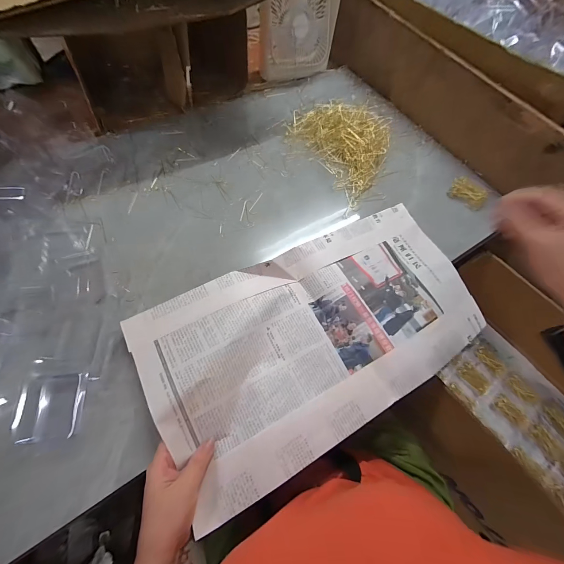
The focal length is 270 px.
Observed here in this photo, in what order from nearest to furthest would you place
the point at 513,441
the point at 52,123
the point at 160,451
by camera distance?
the point at 160,451, the point at 52,123, the point at 513,441

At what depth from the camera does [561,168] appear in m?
0.511

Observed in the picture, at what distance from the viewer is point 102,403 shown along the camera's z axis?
1.170 ft

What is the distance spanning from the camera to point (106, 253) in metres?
0.454

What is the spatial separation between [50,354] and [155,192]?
31.7cm

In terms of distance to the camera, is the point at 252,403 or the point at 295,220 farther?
the point at 295,220

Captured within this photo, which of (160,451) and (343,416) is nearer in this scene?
(160,451)

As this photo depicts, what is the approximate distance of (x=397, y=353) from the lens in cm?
41.2

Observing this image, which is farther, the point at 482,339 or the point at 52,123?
the point at 482,339

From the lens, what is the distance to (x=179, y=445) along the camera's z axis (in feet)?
1.064

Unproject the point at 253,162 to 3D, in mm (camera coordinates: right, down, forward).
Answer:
(-59, -249, 572)

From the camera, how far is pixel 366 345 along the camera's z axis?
1.366 feet

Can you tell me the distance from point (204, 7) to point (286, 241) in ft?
1.361

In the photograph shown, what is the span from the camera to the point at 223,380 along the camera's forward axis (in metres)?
0.360

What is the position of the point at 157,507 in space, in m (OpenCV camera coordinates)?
(-0.129, 0.232, 0.284)

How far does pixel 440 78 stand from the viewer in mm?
607

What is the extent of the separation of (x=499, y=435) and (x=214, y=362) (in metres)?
0.723

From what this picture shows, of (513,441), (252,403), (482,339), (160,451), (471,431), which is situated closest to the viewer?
(160,451)

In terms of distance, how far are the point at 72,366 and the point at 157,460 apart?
0.591 feet

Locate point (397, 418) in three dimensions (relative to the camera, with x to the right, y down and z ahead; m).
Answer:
(0.257, 0.303, 0.610)

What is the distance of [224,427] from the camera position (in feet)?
1.136

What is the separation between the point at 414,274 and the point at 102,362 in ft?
1.672

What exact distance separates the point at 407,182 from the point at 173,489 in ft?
2.193
